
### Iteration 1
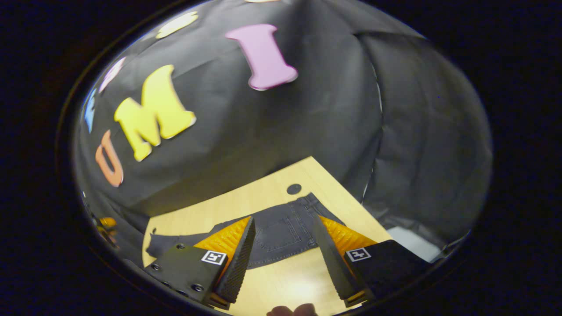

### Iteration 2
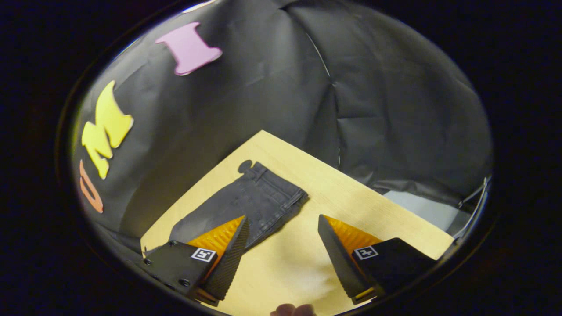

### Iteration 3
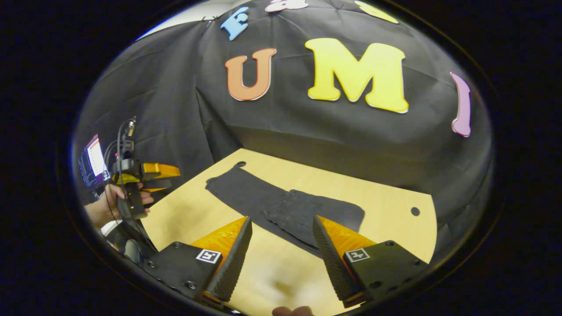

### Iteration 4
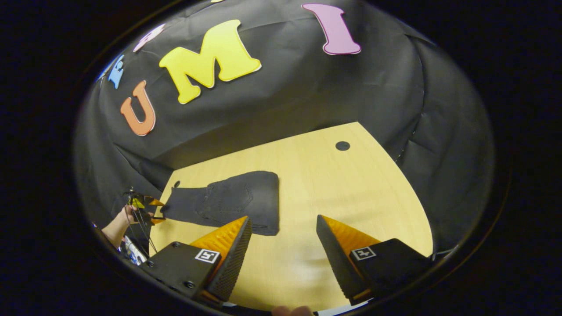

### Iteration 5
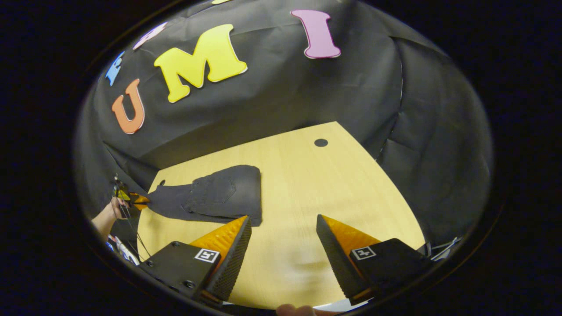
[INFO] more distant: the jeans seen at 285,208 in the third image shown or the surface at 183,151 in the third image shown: the surface at 183,151 in the third image shown
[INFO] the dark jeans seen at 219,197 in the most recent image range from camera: 37 cm
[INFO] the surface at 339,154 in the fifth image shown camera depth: 49 cm
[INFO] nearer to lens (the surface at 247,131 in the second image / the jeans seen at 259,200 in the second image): the jeans seen at 259,200 in the second image
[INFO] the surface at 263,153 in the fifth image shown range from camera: 58 cm
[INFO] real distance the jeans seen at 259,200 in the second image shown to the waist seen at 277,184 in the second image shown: 5 cm
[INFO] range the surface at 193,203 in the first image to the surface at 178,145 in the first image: 35 cm
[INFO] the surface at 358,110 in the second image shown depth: 57 cm
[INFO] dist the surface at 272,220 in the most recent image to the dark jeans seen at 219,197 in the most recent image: 17 cm
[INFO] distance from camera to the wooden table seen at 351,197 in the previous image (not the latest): 35 cm
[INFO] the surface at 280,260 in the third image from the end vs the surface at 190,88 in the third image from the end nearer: the surface at 280,260 in the third image from the end
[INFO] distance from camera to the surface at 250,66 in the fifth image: 40 cm
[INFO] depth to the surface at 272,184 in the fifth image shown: 45 cm
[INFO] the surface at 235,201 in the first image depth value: 50 cm
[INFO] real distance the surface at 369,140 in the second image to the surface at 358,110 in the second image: 20 cm
